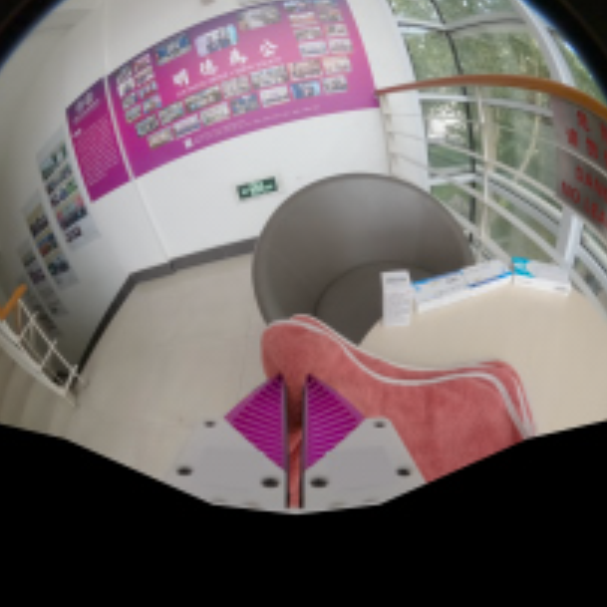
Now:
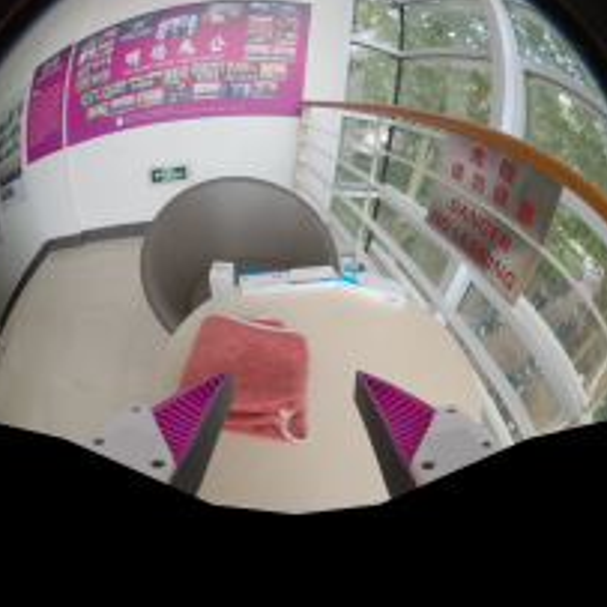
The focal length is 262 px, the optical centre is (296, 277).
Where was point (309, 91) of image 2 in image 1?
[379, 78]
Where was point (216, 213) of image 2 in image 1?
[332, 217]
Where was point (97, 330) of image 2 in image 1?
[202, 358]
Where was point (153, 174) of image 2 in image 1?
[241, 191]
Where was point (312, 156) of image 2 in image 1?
[403, 145]
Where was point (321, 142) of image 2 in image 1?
[408, 128]
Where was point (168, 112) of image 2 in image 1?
[240, 124]
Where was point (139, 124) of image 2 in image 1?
[210, 142]
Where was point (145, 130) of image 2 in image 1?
[219, 147]
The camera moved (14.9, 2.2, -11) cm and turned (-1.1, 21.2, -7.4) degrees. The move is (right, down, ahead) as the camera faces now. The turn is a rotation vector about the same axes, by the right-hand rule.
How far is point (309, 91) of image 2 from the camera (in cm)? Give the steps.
In image 1: (379, 78)
Lens distortion: too large to triangulate
Estimated depth ≈ 179.4 cm
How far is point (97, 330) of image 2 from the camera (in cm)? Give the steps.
In image 1: (202, 358)
Lens distortion: too large to triangulate
Estimated depth ≈ 128.7 cm
